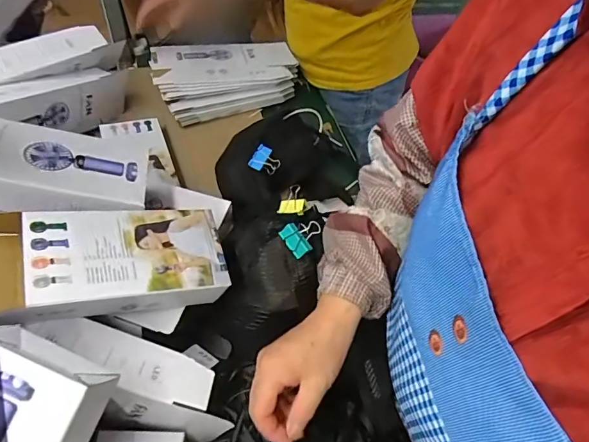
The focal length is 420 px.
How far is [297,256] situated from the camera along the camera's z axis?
52.0 centimetres

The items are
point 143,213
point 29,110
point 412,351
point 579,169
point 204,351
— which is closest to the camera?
point 579,169

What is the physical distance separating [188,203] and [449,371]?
0.393 m

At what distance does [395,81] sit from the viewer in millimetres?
874

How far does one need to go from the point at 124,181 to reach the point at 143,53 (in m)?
0.617

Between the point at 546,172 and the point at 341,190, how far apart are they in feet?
1.768

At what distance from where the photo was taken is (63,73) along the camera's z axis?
691 millimetres

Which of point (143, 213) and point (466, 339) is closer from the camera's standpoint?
point (466, 339)

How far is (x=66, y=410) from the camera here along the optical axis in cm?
29.1

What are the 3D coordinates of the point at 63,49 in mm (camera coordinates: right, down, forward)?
(-365, -272, 658)

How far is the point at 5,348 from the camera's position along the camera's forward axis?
304 millimetres

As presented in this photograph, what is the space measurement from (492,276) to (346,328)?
164 millimetres

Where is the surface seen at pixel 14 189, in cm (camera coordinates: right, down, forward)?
(-27.8, -3.1, 41.8)

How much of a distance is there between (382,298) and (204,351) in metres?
0.237

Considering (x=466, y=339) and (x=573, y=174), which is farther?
(x=466, y=339)

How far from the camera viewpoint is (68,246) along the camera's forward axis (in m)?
0.394

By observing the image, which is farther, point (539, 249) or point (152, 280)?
point (152, 280)

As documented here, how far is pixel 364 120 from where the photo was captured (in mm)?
913

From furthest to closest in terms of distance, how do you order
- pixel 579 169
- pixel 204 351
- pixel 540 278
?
pixel 204 351
pixel 540 278
pixel 579 169

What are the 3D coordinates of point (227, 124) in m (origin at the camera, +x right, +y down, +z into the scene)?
(-0.137, -0.196, 0.854)

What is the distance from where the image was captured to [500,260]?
24.2 centimetres

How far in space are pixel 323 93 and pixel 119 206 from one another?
0.559 metres

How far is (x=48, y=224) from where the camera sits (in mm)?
398
